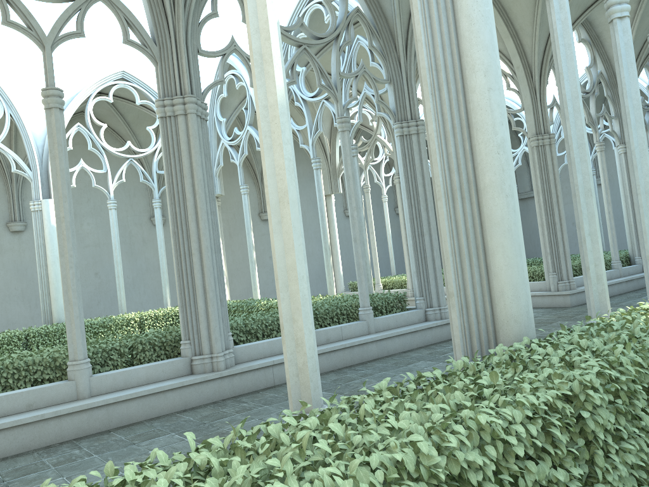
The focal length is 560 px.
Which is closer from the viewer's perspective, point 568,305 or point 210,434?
point 210,434

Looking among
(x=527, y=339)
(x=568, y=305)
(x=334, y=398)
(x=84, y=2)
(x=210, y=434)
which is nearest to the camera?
(x=334, y=398)

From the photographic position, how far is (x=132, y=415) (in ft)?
21.6

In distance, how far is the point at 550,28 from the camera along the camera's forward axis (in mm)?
5270

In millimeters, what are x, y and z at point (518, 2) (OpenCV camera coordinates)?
(4361, -5418, 12660)

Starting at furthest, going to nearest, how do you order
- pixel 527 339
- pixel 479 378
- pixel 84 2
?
pixel 84 2 → pixel 527 339 → pixel 479 378

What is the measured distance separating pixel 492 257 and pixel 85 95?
47.1ft

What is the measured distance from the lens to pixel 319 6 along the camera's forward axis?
12.4 m

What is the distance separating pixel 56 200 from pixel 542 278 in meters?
11.5

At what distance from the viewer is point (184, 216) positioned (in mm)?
7545

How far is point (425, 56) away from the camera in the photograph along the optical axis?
3943 mm

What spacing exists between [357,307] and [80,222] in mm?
12713

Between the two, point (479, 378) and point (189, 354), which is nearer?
point (479, 378)

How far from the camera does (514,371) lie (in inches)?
119

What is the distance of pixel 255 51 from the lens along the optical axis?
3.06 metres

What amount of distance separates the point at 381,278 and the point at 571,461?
656 inches

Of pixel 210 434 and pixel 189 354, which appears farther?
pixel 189 354

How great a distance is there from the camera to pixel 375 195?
27460 millimetres

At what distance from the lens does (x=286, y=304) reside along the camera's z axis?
3.01 metres

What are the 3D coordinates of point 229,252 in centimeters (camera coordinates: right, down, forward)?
(-375, 34, 2223)

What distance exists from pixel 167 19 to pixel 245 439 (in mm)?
6923

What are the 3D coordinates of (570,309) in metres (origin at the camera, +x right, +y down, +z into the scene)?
(5.40, 1.46, 12.36)

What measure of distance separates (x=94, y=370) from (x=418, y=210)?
6119 millimetres
